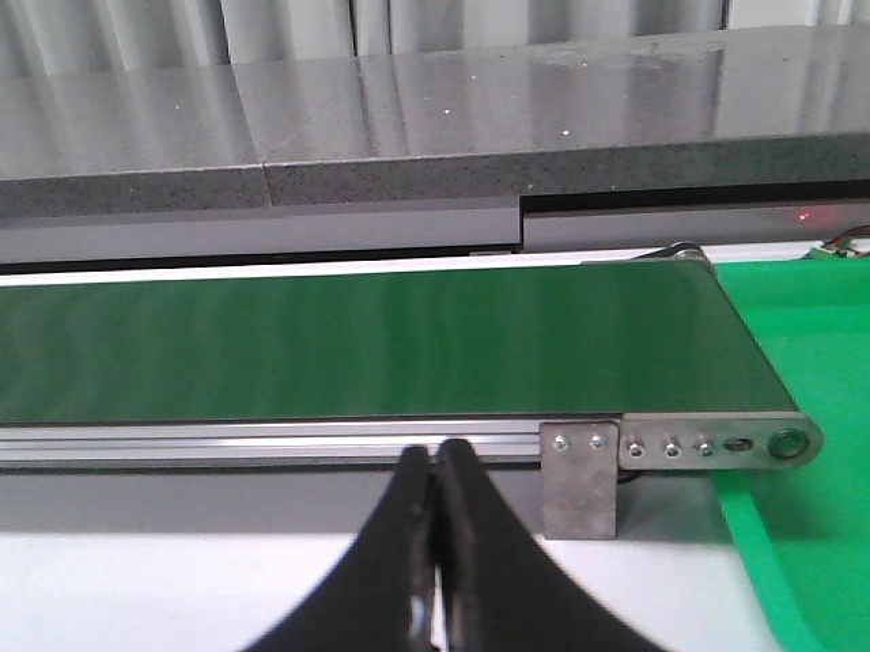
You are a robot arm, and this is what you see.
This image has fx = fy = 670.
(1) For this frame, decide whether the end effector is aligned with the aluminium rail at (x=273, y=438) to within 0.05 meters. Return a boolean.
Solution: false
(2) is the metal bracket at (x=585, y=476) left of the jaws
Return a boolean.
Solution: false
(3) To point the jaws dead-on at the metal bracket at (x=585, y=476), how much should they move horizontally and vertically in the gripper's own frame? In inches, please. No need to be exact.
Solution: 3 to the right / 4 down
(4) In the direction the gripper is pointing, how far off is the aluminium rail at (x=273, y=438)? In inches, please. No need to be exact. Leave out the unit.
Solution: 7
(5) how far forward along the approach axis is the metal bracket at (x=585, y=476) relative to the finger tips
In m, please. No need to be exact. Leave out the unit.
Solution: 0.16
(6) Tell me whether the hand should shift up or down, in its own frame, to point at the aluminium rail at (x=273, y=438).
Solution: down
